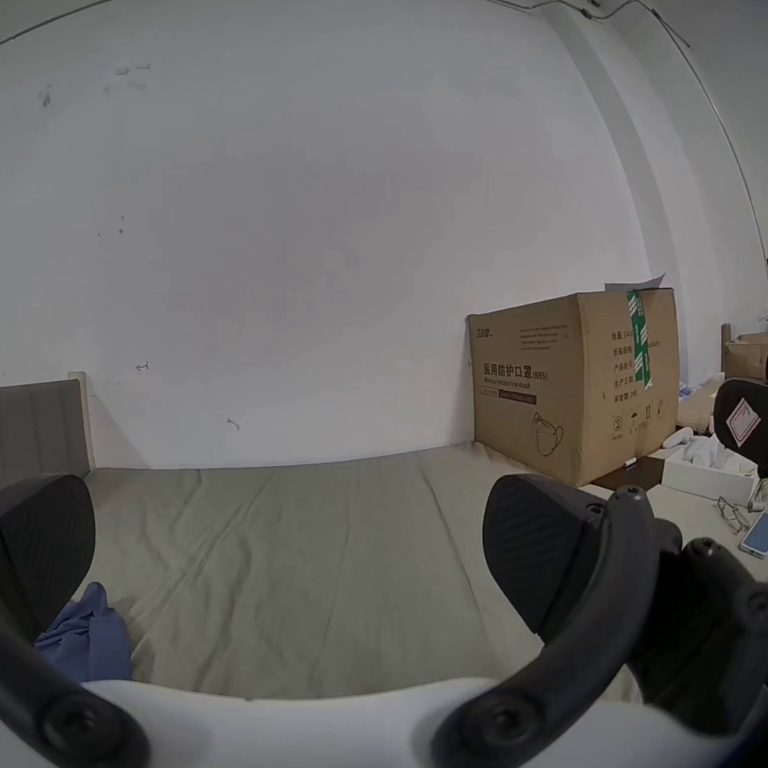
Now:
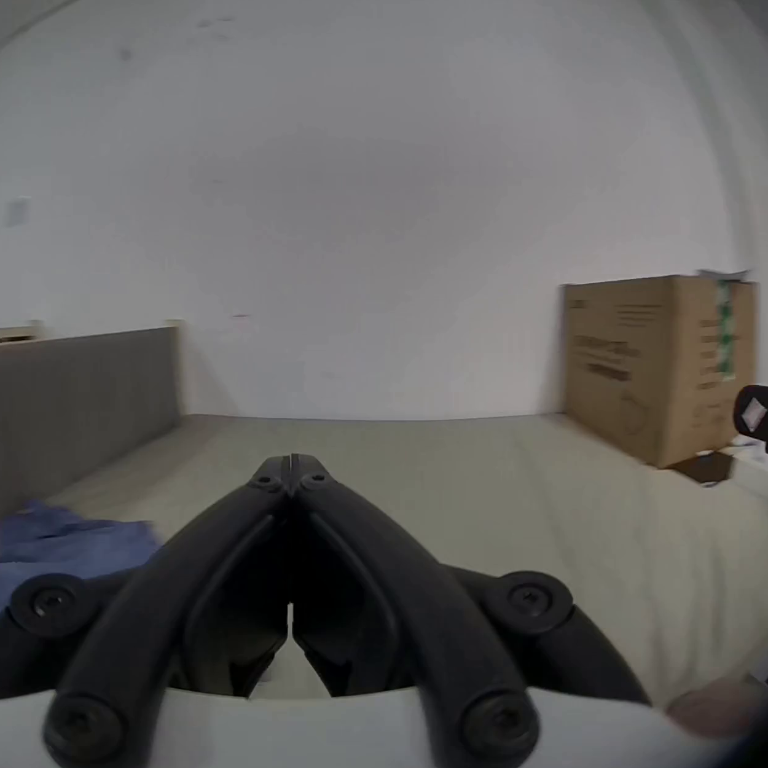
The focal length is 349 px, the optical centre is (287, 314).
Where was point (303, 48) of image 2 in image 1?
[209, 97]
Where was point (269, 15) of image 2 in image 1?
[180, 63]
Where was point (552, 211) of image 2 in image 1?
[452, 246]
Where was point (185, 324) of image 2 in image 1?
[88, 376]
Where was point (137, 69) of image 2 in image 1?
[53, 116]
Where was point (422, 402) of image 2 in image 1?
[329, 444]
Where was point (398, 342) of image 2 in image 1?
[299, 386]
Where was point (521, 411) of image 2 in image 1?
[432, 444]
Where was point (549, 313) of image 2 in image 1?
[456, 346]
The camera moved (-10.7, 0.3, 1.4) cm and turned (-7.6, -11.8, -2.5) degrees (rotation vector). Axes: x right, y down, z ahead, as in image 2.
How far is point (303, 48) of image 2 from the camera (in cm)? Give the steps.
Same point in image 1: (209, 97)
Lens distortion: too large to triangulate
Estimated depth ≈ 124.6 cm
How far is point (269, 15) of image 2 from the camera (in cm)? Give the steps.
Same point in image 1: (180, 63)
Lens distortion: too large to triangulate
Estimated depth ≈ 126.9 cm
